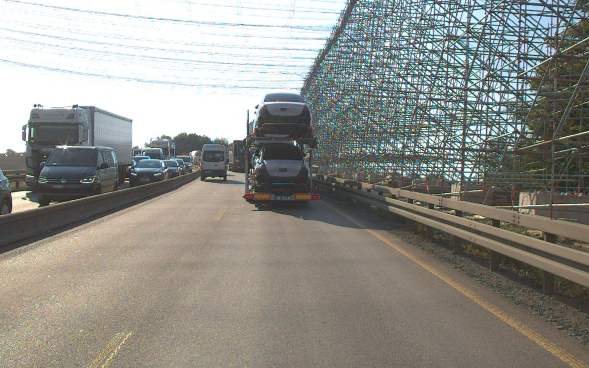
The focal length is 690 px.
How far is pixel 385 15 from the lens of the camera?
1880 inches

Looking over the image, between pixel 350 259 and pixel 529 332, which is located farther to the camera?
pixel 350 259

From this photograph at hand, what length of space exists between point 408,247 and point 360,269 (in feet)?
9.02

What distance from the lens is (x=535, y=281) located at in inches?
358

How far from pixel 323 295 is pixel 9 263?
5.05 meters

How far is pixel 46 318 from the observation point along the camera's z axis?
6.71 metres

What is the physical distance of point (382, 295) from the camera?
319 inches

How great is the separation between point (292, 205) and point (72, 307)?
57.0 feet

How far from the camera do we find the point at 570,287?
8.36 m

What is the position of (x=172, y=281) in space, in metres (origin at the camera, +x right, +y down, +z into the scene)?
(-1.57, 1.20, 8.97)

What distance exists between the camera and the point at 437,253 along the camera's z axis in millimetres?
11900

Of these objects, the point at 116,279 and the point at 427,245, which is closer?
the point at 116,279

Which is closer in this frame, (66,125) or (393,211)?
(393,211)

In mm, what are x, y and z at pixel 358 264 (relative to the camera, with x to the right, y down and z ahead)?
(976, 1159, 10521)

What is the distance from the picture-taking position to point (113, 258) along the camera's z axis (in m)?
10.9

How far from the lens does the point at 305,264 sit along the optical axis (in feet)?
34.4

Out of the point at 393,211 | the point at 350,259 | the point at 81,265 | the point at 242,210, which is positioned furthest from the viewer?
the point at 242,210

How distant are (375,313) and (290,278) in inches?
85.9

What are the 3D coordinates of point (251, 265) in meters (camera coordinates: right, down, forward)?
(-0.63, 1.16, 10.37)

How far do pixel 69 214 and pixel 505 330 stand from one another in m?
12.4

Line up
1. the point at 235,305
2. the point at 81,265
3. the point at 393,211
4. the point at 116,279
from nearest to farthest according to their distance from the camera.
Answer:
the point at 235,305 → the point at 116,279 → the point at 81,265 → the point at 393,211

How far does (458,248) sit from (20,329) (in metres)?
7.63

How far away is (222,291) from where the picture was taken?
830 cm
